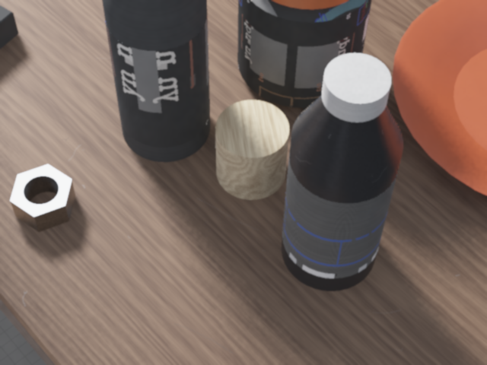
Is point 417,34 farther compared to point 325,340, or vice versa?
point 417,34

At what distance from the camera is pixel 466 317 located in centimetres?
50.9

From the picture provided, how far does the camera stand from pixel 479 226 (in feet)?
1.782

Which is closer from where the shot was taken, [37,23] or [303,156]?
[303,156]

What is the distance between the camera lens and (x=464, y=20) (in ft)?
2.042

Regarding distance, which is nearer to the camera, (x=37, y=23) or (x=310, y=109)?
(x=310, y=109)

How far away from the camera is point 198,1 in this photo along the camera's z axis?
480mm

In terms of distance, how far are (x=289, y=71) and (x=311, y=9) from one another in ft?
0.162

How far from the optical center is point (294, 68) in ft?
1.825

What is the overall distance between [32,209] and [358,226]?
18.9 centimetres

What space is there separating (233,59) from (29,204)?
174mm

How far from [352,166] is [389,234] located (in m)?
0.123

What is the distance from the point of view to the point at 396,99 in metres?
0.573

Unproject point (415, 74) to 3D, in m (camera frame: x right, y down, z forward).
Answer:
(0.110, -0.069, 0.591)

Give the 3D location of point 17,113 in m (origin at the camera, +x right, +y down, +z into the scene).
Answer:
(-0.144, -0.044, 0.588)

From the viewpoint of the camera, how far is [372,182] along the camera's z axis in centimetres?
43.4

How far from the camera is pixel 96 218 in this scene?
0.543 metres
